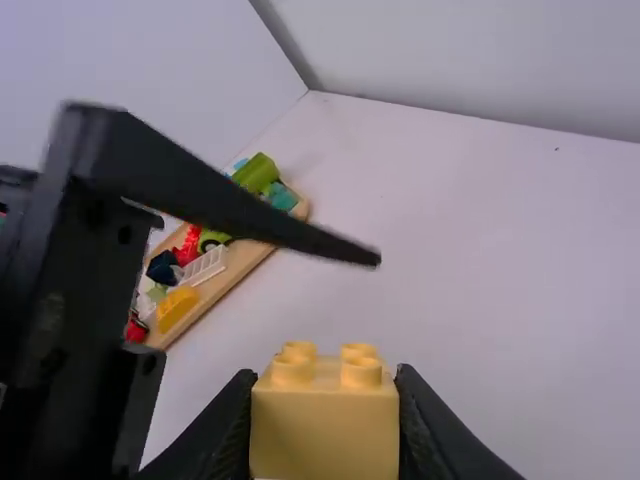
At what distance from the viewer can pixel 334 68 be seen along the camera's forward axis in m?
0.710

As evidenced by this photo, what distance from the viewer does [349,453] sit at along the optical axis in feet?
0.271

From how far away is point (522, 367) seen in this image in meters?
0.238

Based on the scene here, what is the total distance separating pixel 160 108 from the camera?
0.724 metres

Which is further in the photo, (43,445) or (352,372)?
(43,445)

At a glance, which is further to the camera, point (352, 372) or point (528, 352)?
point (528, 352)

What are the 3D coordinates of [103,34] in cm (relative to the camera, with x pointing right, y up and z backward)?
(-36.1, 34.8, -64.3)

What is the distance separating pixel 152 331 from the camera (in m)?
0.514

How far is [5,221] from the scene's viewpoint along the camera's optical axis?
99 mm

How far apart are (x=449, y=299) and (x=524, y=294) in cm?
5.3

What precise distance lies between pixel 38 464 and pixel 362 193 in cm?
39.5

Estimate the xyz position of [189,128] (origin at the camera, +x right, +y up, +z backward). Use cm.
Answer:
(-25.7, 22.6, -76.1)

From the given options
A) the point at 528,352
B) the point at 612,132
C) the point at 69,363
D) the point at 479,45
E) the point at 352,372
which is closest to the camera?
the point at 352,372

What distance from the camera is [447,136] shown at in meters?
0.445

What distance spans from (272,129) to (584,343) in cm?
70.1

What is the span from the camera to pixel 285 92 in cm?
82.2

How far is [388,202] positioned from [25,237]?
1.191 ft
